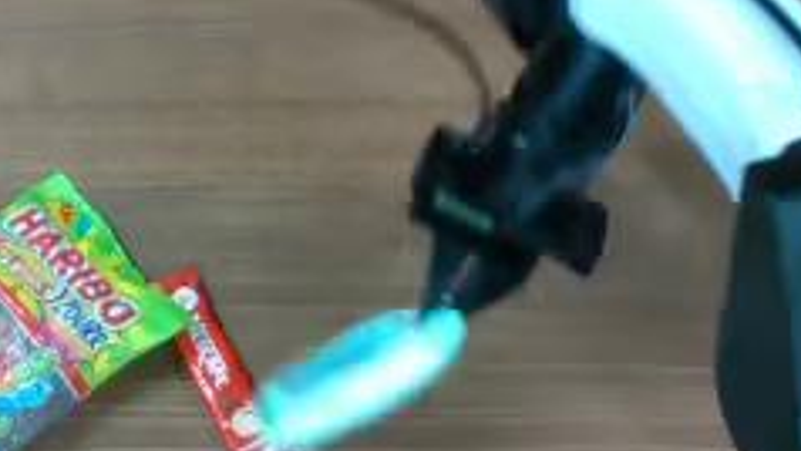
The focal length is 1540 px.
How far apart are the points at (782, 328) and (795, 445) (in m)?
0.04
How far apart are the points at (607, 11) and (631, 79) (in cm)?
8.1
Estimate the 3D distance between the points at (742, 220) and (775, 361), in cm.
4.9
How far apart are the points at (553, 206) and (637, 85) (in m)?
0.07
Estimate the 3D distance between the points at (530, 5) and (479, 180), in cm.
10.3
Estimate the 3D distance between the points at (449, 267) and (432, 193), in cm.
4.3
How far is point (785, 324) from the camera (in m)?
0.51
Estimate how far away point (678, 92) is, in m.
0.60
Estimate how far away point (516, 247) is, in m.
0.78
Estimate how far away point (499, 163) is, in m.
0.76
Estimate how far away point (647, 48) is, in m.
0.62
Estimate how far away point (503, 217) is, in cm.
75.6
